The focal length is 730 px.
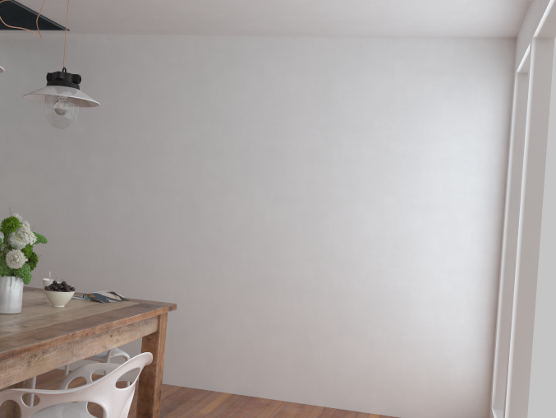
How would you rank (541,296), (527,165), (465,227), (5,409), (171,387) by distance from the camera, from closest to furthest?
(527,165), (5,409), (465,227), (171,387), (541,296)

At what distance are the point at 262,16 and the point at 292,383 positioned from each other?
96.3 inches

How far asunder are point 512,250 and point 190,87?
2.44m

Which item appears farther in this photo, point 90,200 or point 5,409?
point 90,200

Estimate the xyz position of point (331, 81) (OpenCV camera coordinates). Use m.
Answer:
(0.36, -0.87, 4.98)

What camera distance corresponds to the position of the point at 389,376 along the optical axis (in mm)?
4845

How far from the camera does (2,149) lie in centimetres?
552

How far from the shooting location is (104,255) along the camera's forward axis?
5.31 meters

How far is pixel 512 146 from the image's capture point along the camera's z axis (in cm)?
460

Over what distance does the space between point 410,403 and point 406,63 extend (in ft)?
7.33

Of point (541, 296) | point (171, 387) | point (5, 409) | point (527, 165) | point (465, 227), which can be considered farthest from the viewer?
point (541, 296)

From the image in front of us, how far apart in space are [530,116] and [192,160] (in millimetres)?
2368

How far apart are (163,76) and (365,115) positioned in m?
1.48

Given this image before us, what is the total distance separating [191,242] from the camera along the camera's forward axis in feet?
17.0

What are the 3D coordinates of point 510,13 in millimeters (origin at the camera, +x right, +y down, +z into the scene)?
(1324, -1113, 4214)

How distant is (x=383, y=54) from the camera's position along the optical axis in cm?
491

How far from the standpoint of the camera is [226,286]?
5103 mm

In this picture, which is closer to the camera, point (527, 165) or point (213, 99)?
point (527, 165)

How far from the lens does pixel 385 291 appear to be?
4867 mm

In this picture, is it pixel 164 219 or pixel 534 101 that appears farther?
pixel 164 219

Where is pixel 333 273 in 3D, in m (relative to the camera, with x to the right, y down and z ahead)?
(0.38, 0.44, 4.94)

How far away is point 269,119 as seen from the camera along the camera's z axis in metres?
5.07

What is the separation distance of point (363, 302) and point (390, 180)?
32.7 inches
